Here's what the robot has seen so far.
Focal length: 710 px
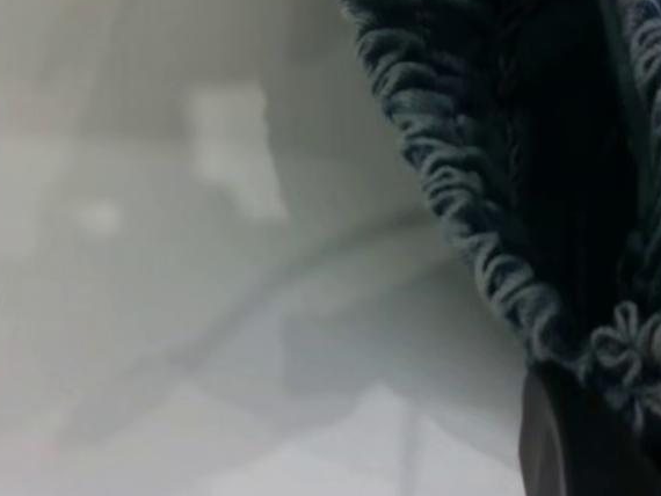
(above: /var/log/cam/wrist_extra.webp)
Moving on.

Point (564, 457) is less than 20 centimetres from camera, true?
yes
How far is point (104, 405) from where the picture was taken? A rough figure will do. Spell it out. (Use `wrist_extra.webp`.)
twenty-four centimetres
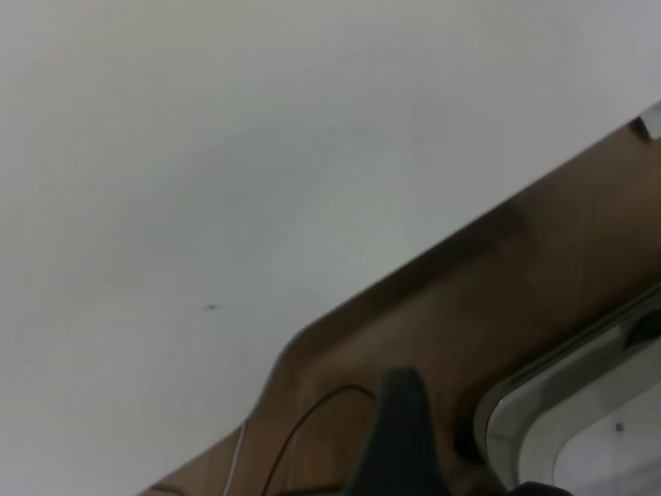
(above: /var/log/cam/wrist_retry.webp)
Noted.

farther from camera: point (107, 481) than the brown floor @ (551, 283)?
no
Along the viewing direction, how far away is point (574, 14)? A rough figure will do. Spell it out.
thirty-six centimetres
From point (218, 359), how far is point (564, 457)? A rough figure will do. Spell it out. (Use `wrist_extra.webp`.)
sixteen centimetres
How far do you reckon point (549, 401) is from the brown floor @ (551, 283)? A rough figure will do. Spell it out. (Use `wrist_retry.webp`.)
seven centimetres
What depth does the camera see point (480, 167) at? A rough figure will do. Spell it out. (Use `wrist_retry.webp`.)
thirty-four centimetres
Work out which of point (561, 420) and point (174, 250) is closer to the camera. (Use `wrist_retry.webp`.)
point (174, 250)
